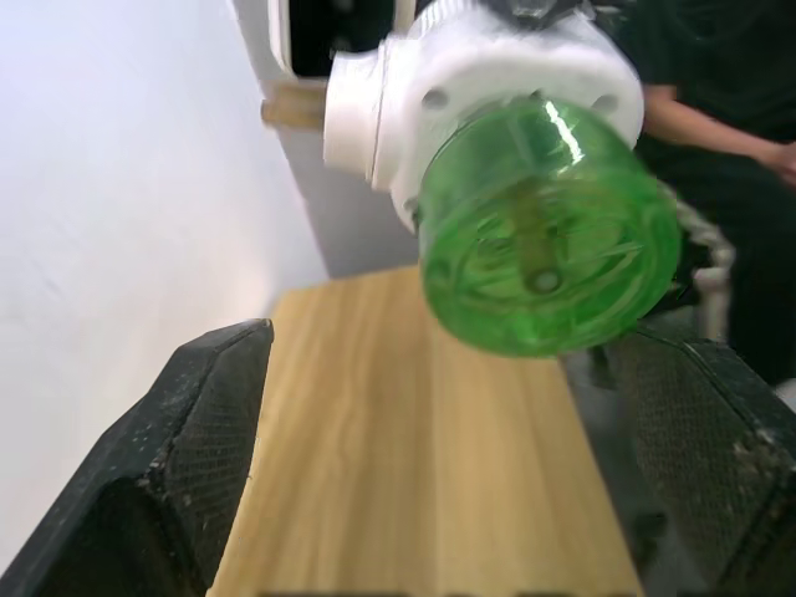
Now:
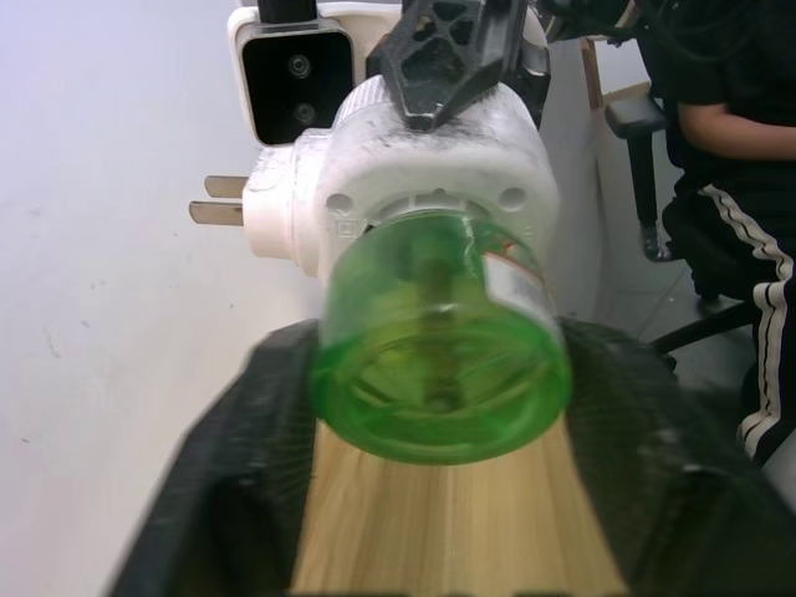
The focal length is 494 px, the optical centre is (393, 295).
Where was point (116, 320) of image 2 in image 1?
[90, 280]
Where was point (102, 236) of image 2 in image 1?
[76, 189]
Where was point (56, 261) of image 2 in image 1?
[27, 212]
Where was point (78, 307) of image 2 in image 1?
[51, 263]
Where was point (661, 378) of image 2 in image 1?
on the gripper
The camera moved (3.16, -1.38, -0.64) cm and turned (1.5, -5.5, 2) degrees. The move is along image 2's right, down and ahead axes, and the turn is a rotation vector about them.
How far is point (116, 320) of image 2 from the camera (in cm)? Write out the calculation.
In image 1: (90, 280)
Lens distortion: small
Without the rotation = (90, 280) rotated by (-1.5, 5.5, -2) degrees = (152, 303)
Parallax in x = 152 - 116 = 36 px
Pixels from centre = 152 - 393 = -241 px
Depth = (focal length * move right - pixels from centre * move ahead) / parallax = (494 * 3.16 - (-241) * (-0.64)) / 36 = (1561.04 - 154.24) / 36 = 1406.8 / 36 = 39.1 cm
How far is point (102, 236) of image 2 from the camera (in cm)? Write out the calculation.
In image 1: (76, 189)
Lens distortion: small
Without the rotation = (76, 189) rotated by (-1.5, 5.5, -2) degrees = (138, 217)
Parallax in x = 138 - 102 = 36 px
Pixels from centre = 138 - 393 = -255 px
Depth = (focal length * move right - pixels from centre * move ahead) / parallax = (494 * 3.16 - (-255) * (-0.64)) / 36 = (1561.04 - 163.2) / 36 = 1397.84 / 36 = 38.8 cm
